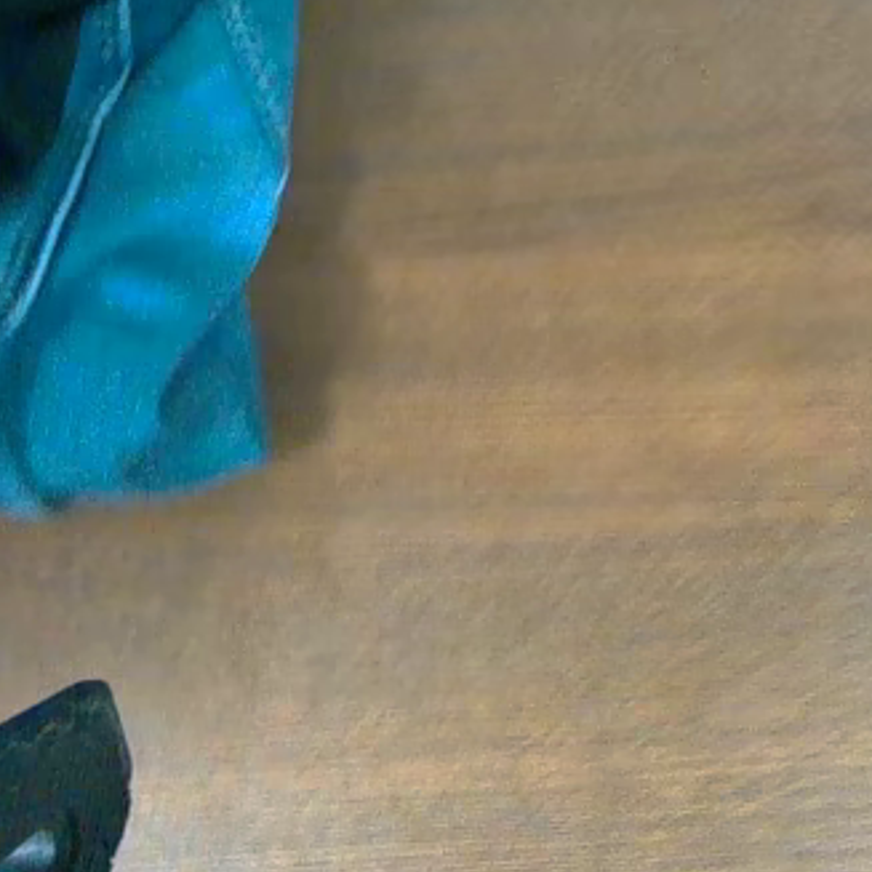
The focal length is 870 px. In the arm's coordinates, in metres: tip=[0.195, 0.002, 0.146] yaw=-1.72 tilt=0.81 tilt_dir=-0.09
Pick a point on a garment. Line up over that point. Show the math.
Garment: at (20, 374)
Spot straight below the gripper: (577, 734)
Offset right in the picture: about -0.144 m
Offset up in the picture: about 0.085 m
Picture right, in the arm's axes = (cos(yaw), sin(yaw)) = (cos(-1.72), sin(-1.72)) = (-0.149, -0.989)
Picture up, in the arm's axes = (-sin(yaw), cos(yaw)) = (0.989, -0.149)
Move = offset right * picture right + offset up * picture up = -0.144 * (-0.149, -0.989) + 0.085 * (0.989, -0.149) = (0.106, 0.130) m
Target = tip + move = (0.195, 0.002) + (0.106, 0.130) = (0.301, 0.132) m
Length of the move = sqrt(0.106^2 + 0.130^2) = 0.168 m
Lined up before moving (within 0.02 m)? 0.168 >= 0.02, so no
